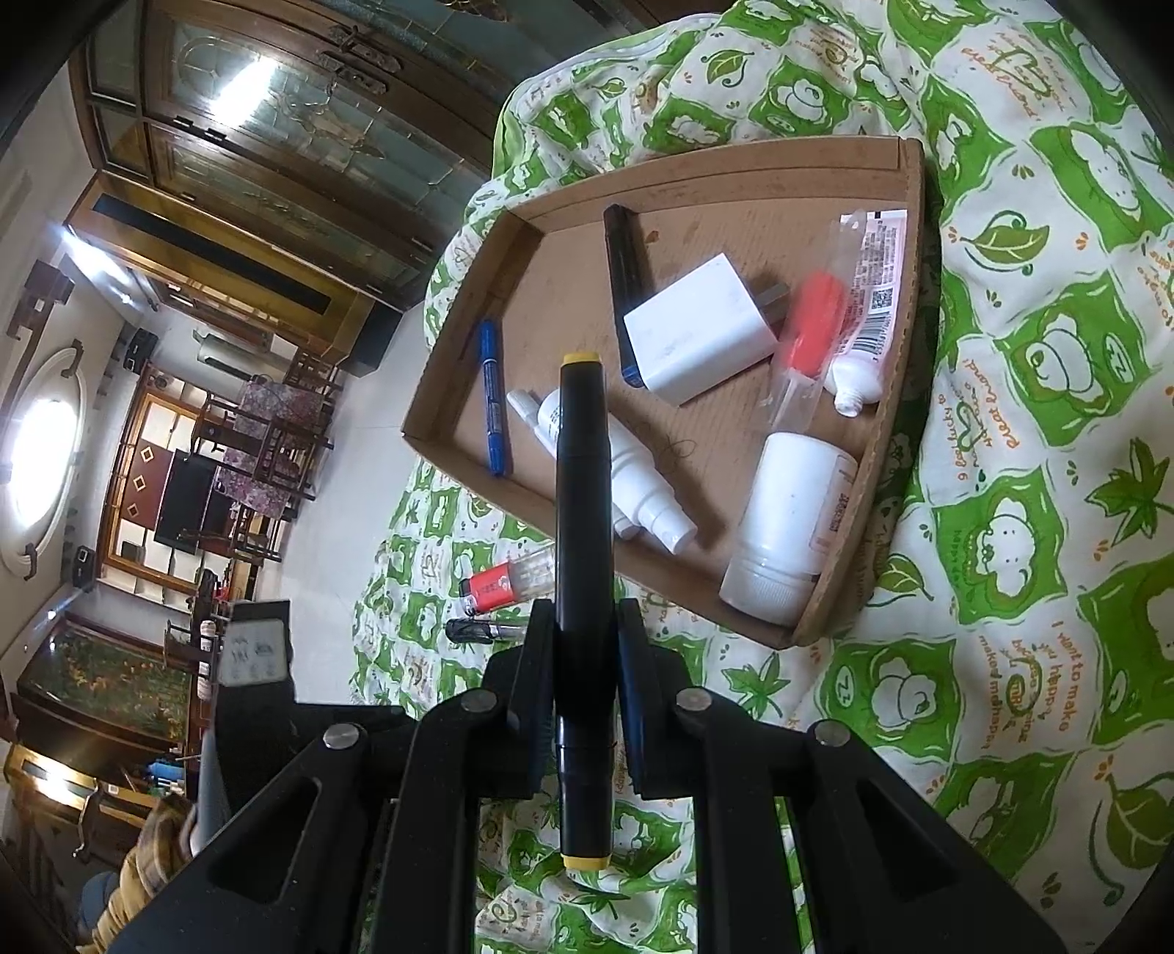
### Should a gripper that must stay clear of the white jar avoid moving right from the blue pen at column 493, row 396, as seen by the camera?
yes

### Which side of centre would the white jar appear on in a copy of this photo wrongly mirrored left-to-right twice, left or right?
right

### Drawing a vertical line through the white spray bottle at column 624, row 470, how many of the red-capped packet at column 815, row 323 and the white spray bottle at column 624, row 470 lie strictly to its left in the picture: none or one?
none

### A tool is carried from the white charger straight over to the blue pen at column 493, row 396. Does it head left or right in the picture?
left

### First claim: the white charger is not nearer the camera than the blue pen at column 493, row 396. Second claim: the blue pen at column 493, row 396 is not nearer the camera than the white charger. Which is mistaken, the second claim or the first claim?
the first claim

